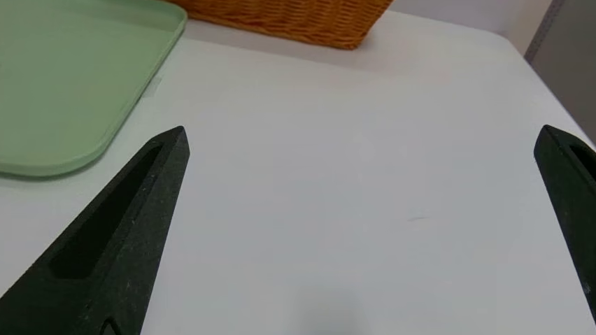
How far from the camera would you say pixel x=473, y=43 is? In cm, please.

roughly 57.2 cm

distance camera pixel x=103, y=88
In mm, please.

roughly 342 mm

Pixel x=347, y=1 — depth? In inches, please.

roughly 16.7 in

